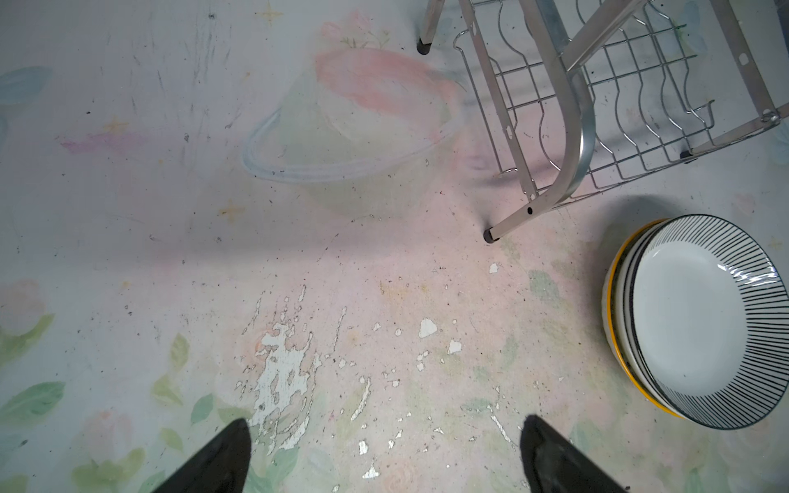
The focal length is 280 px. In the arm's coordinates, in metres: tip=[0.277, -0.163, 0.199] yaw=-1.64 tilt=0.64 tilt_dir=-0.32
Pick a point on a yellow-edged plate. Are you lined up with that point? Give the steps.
Yellow-edged plate: pixel (612, 273)
Where the gripper would land if it went straight down: (353, 346)
Error right in the image ≈ 0.272 m
Error up in the image ≈ 0.068 m
Image right, in the arm's axes = (cos(yaw), sin(yaw)) = (cos(-1.64), sin(-1.64)) = (-0.069, -0.998)
Image up, in the arm's axes = (-sin(yaw), cos(yaw)) = (0.998, -0.069)
Move = error right * image right + error up * image up = 0.272 * (-0.069, -0.998) + 0.068 * (0.998, -0.069) = (0.049, -0.276) m
New position = tip + move = (0.277, -0.163) + (0.049, -0.276) = (0.326, -0.439) m
Distance to move = sqrt(0.049^2 + (-0.276)^2) = 0.280 m
Lined up (within 0.02 m)? 0.280 >= 0.02, so no
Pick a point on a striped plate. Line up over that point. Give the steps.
Striped plate: pixel (700, 320)
Where the gripper would land if it went straight down: (353, 346)
Error right in the image ≈ 0.410 m
Error up in the image ≈ 0.021 m
Image right, in the arm's axes = (cos(yaw), sin(yaw)) = (cos(-1.64), sin(-1.64)) = (-0.069, -0.998)
Image up, in the arm's axes = (-sin(yaw), cos(yaw)) = (0.998, -0.069)
Move = error right * image right + error up * image up = 0.410 * (-0.069, -0.998) + 0.021 * (0.998, -0.069) = (-0.007, -0.411) m
New position = tip + move = (0.277, -0.163) + (-0.007, -0.411) = (0.270, -0.574) m
Distance to move = sqrt((-0.007)^2 + (-0.411)^2) = 0.411 m
Lined up before moving (within 0.02 m)? 0.411 >= 0.02, so no
